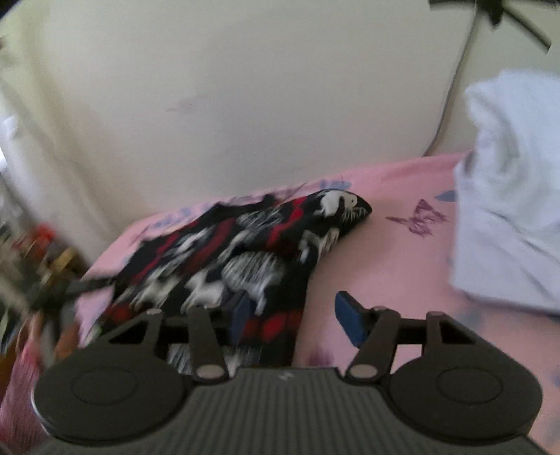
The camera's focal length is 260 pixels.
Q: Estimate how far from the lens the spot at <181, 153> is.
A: 47.2 cm.
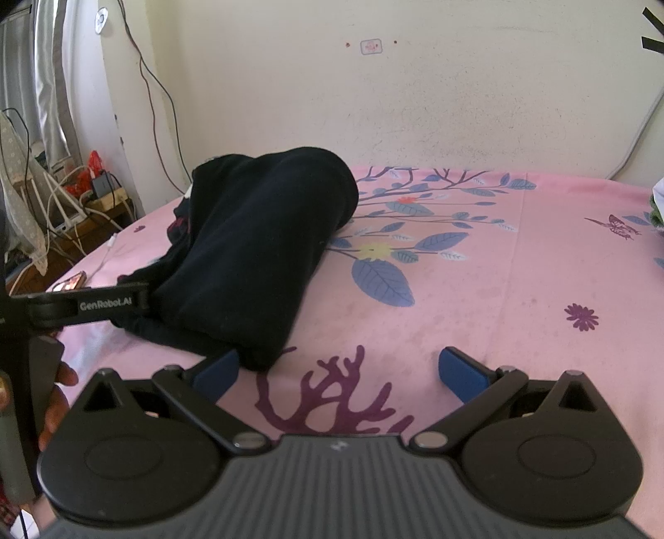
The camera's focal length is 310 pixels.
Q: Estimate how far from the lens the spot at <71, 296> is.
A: 12.9 cm.
